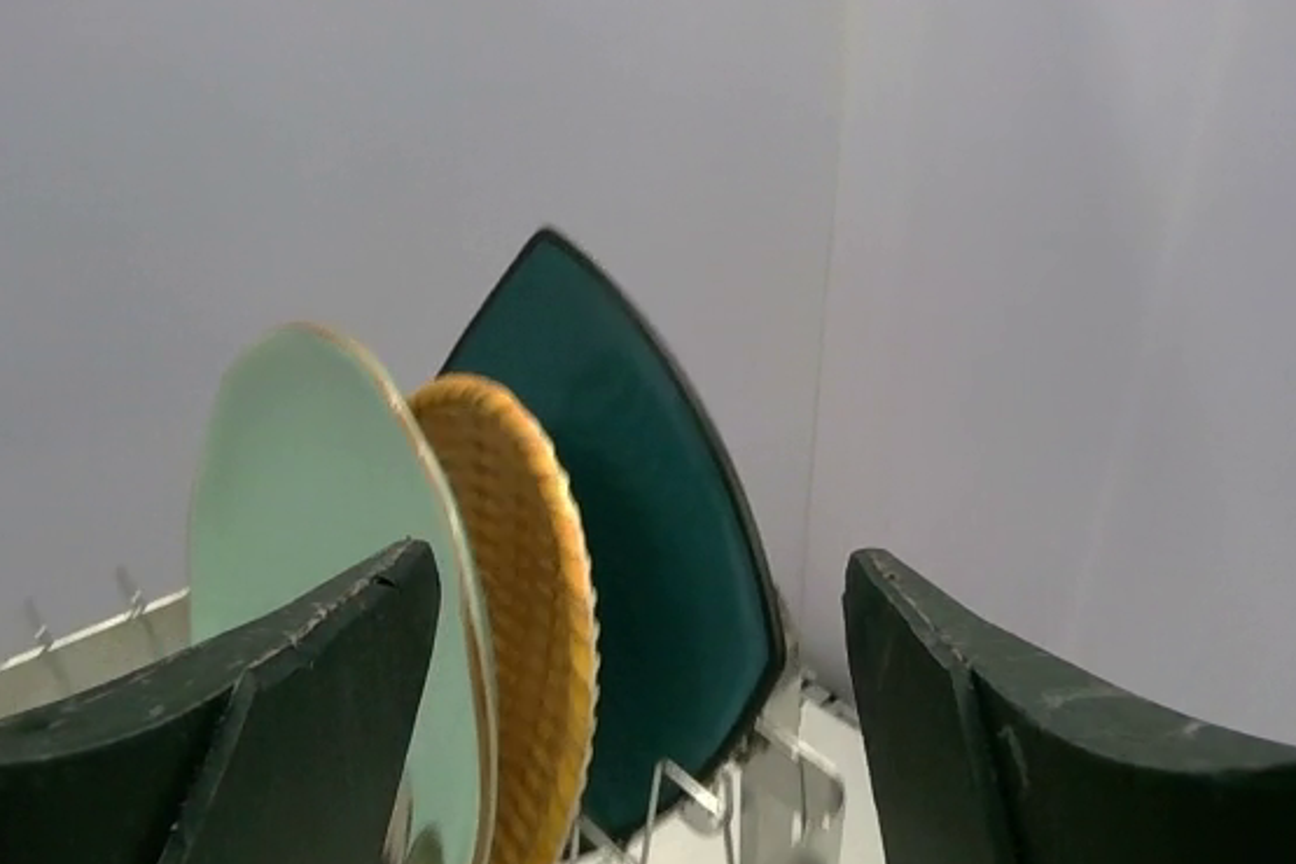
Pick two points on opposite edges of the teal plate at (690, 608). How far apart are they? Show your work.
Real span ≈ 18.1 cm
Edge pixels: (533, 238), (706, 781)
Span in pixels = sqrt((706 - 533)^2 + (781 - 238)^2) = 570 px
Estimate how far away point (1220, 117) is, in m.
0.492
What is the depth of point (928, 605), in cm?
11.3
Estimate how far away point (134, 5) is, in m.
0.364
